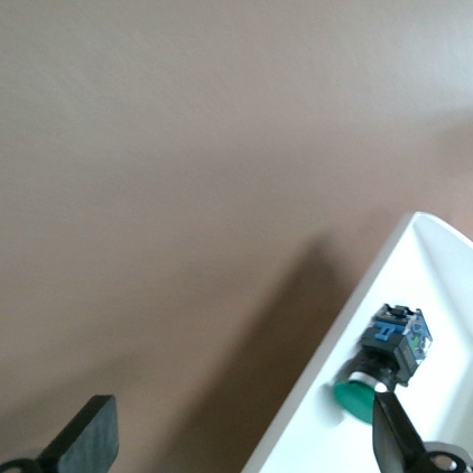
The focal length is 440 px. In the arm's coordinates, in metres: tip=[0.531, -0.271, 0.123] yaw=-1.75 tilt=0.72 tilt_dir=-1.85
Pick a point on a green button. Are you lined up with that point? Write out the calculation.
Green button: pixel (354, 396)
Where the gripper would land if lowered straight down: (117, 320)
Offset right in the picture ≈ 0.107 m
Offset up in the picture ≈ -0.050 m
Picture right, in the arm's axes = (cos(yaw), sin(yaw)) = (cos(-1.75), sin(-1.75)) = (-0.178, -0.984)
Picture up, in the arm's axes = (-sin(yaw), cos(yaw)) = (0.984, -0.178)
Move = offset right × picture right + offset up × picture up = 0.107 × (-0.178, -0.984) + (-0.050) × (0.984, -0.178) = (-0.068, -0.096) m
Goal = tip + move = (0.531, -0.271) + (-0.068, -0.096) = (0.463, -0.367) m
Length of the move = √((-0.068)² + (-0.096)²) = 0.118 m
Lined up (within 0.02 m)? 0.118 ≥ 0.02, so no
